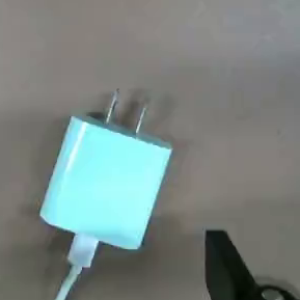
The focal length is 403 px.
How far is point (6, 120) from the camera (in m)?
0.181
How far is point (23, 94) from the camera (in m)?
0.180
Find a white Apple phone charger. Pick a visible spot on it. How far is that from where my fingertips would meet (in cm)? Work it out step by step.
Where the fingertips would meet: pixel (90, 234), depth ≈ 15.6 cm
White Apple phone charger: pixel (106, 183), depth ≈ 15.2 cm
Forward = object depth − fingertip depth = 15.2 − 15.6 = -0.4 cm
Right of the fingertips ≈ 0.6 cm
Down from the fingertips ≈ -2.0 cm
Distance = √(forward² + right² + down²) = √((-0.4)² + 0.6² + (-2.0)²) = 2.1 cm
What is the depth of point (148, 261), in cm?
18.2
